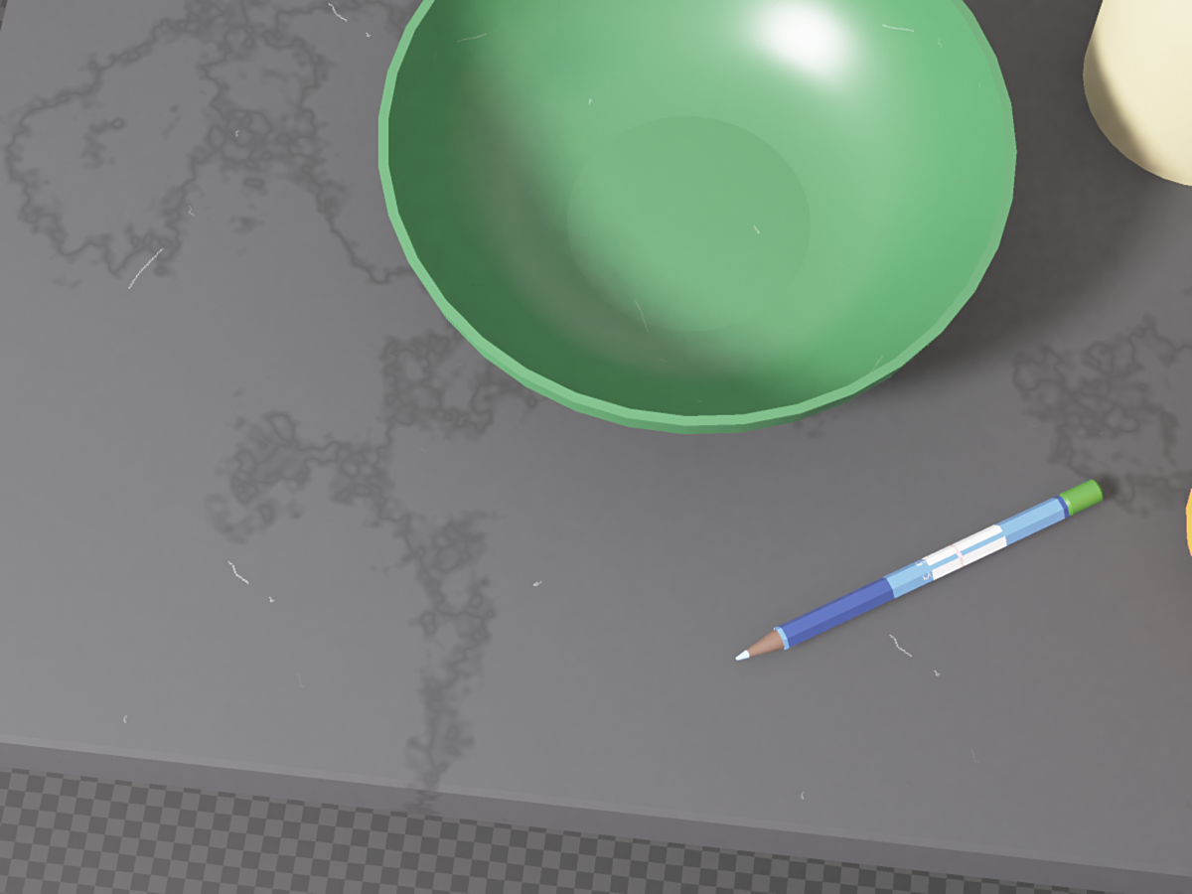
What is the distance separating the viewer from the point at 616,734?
806 millimetres

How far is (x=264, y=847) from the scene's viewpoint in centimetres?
165.9

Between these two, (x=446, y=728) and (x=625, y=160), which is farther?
(x=625, y=160)

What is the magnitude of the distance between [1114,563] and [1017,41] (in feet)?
0.616

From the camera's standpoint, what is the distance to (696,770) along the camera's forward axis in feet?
2.631

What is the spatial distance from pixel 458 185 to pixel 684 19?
0.320ft

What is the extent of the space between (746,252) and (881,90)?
68 millimetres

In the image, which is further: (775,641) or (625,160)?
(625,160)

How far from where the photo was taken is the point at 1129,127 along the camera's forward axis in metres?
0.875

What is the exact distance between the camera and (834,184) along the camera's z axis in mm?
876

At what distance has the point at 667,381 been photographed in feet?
2.759

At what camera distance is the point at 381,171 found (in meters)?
0.815

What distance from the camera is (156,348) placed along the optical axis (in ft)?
2.806

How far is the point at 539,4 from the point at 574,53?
20mm

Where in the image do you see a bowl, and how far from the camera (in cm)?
(697, 194), 87.6 cm

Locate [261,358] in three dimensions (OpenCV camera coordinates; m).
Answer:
(-0.105, -0.028, 0.854)

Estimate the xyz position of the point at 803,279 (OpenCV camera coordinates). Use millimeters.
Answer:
(66, -53, 863)
